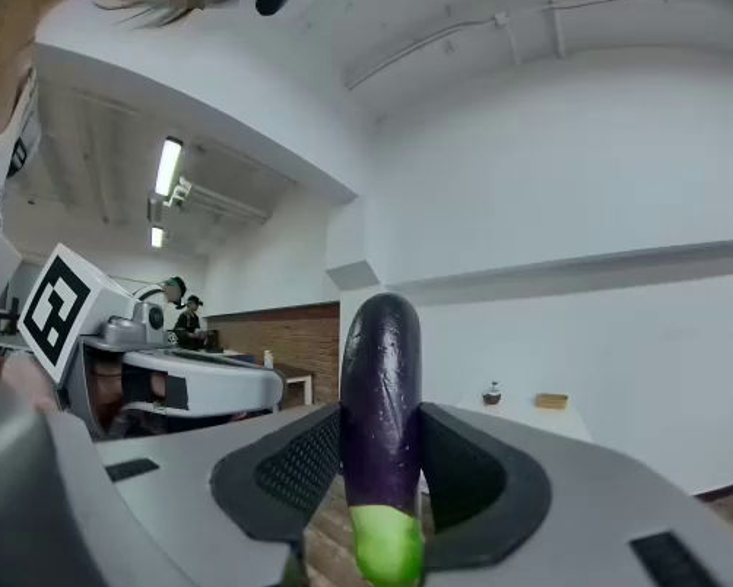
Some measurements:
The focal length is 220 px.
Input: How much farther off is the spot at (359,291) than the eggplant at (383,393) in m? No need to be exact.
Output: 1.6 m.
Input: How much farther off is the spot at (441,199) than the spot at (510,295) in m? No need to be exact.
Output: 0.2 m.
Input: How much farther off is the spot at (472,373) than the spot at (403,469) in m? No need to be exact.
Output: 1.1 m.
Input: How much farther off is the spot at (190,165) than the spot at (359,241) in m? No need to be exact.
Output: 0.8 m.
